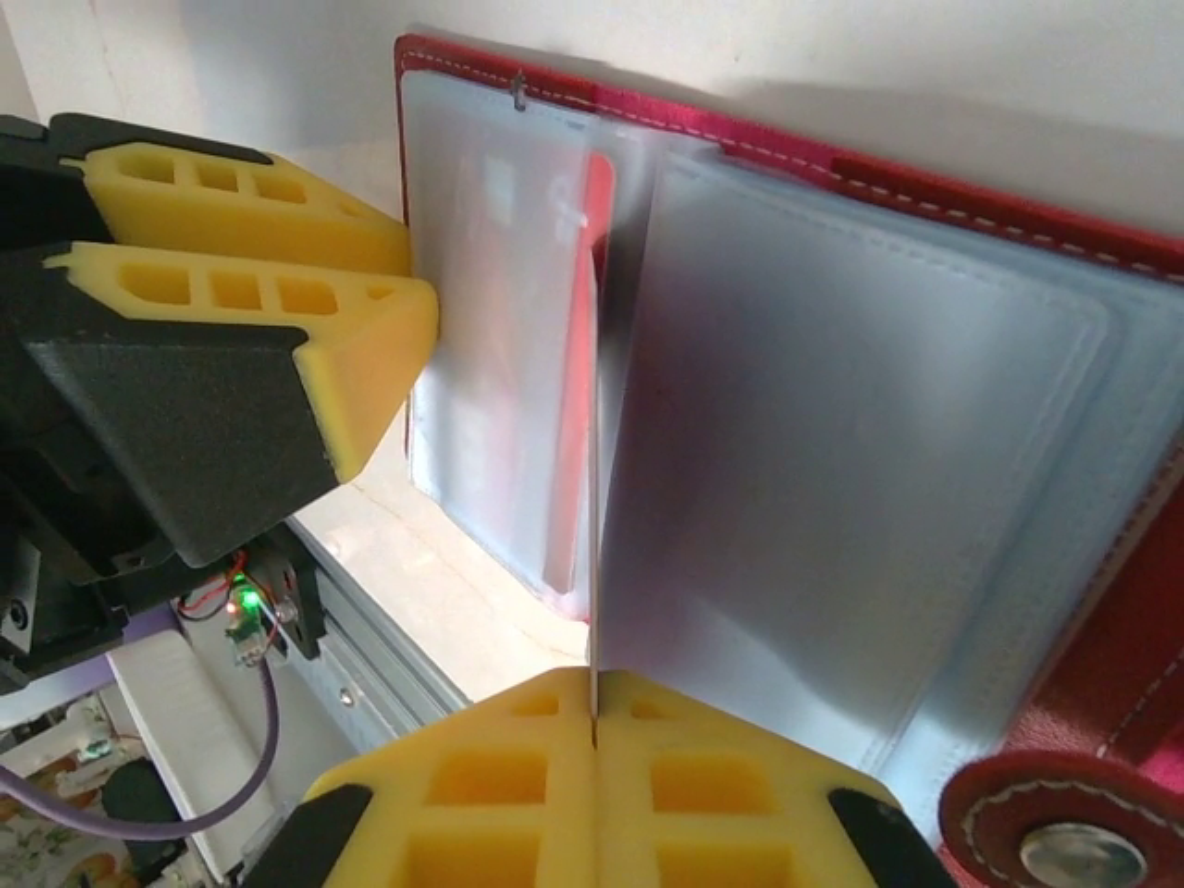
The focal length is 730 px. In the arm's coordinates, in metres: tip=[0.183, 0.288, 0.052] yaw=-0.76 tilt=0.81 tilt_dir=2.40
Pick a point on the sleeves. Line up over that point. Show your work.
Sleeves: pixel (833, 481)
Where the gripper would land: (759, 585)
Offset right in the picture ≈ 0.010 m
Offset up in the picture ≈ 0.023 m
Picture right, in the arm's axes = (cos(yaw), sin(yaw)) = (cos(-0.76), sin(-0.76)) = (0.725, -0.689)
Picture up, in the arm's axes = (-sin(yaw), cos(yaw)) = (0.689, 0.725)
Move = offset right × picture right + offset up × picture up = 0.010 × (0.725, -0.689) + 0.023 × (0.689, 0.725) = (0.023, 0.010) m
Target = tip + move = (0.183, 0.288) + (0.023, 0.010) = (0.206, 0.298) m
Length of the move = √(0.023² + 0.010²) = 0.025 m
Lined up before the move (within 0.02 m)? 0.025 ≥ 0.02, so no
